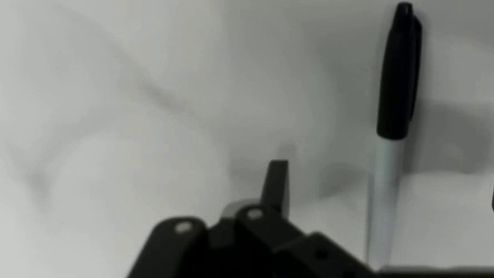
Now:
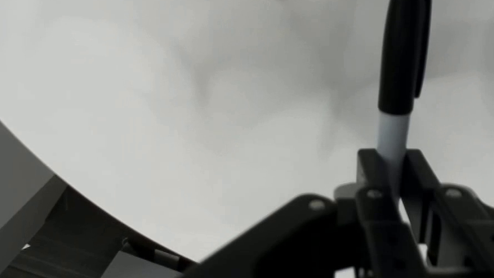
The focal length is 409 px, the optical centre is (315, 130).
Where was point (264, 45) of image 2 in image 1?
hidden
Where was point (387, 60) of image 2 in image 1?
moved
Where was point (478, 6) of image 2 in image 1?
out of view
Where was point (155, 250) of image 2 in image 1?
out of view
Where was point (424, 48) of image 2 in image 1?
moved
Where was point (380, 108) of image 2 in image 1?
moved
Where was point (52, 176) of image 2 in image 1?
out of view
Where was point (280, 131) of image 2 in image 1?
out of view
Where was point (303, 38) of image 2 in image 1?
hidden
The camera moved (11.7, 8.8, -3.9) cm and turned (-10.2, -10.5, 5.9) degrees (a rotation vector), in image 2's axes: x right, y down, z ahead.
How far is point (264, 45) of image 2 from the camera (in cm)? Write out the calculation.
Match in image 1: hidden, so can't triangulate
Estimated depth ≈ 26.2 cm
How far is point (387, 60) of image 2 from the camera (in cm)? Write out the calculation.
Match in image 1: it moved, so can't triangulate
Estimated depth ≈ 15.3 cm
